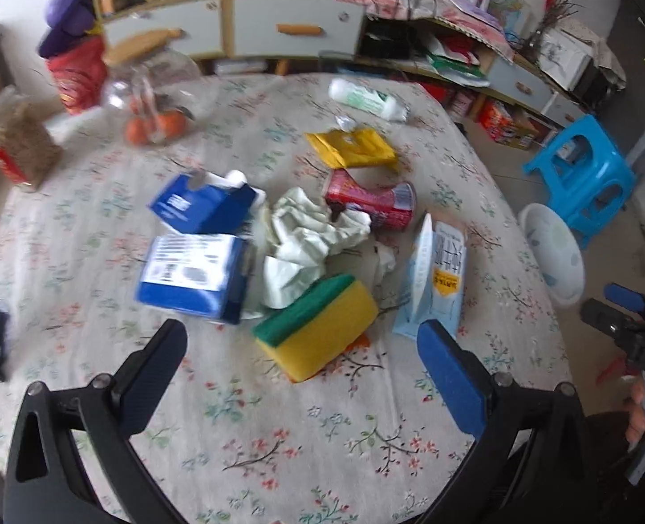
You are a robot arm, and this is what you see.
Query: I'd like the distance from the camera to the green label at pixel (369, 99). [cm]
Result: 33
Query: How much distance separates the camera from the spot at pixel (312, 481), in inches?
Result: 6
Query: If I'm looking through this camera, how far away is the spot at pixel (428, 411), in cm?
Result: 20
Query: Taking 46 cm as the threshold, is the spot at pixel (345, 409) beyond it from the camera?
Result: no
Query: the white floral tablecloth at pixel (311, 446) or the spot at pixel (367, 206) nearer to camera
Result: white floral tablecloth at pixel (311, 446)
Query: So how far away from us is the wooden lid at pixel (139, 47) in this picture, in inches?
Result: 7
